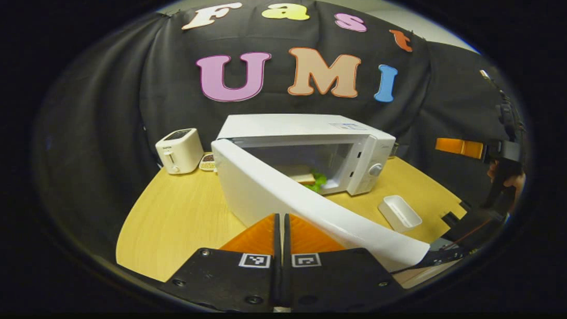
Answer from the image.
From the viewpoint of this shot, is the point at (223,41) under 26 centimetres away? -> no
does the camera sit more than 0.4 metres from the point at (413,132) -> yes
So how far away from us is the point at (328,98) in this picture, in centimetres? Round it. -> 72
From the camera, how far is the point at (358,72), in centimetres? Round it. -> 66
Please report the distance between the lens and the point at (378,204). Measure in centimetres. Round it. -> 44
